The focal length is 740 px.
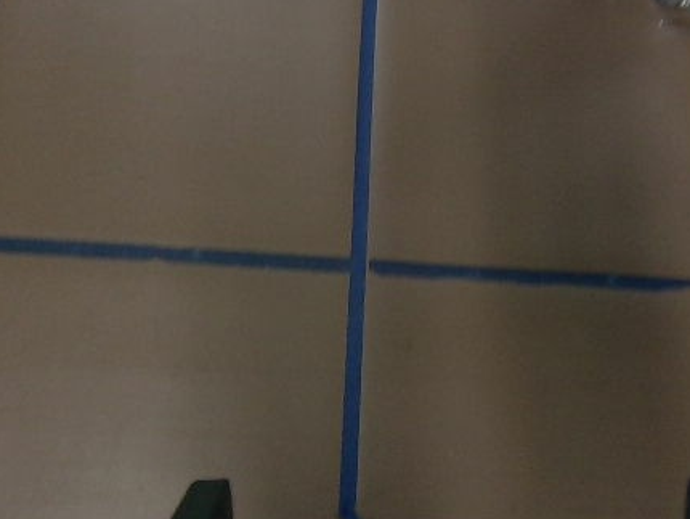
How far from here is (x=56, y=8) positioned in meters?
0.461

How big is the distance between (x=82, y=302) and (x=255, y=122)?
0.485ft

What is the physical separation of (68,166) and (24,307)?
87 millimetres

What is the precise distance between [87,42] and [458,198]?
0.804 ft

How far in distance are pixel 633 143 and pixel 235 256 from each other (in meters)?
0.261

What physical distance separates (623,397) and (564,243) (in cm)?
10.3

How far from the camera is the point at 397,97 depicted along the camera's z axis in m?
0.459

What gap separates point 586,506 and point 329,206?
24.3 centimetres

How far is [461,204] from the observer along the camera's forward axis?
457 millimetres

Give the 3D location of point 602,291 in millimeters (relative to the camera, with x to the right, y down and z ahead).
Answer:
(162, 20, 456)

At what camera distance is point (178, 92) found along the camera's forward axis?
1.506 ft

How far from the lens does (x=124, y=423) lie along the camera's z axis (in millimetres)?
453

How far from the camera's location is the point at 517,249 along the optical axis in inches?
17.96

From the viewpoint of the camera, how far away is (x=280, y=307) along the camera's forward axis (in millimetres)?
455

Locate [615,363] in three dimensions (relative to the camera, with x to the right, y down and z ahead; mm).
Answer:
(169, 65, 454)

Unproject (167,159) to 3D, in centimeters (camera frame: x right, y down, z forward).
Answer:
(-10.7, -6.1, 45.8)

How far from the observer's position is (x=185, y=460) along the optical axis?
17.81 inches

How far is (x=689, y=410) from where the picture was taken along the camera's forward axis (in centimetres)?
45.4
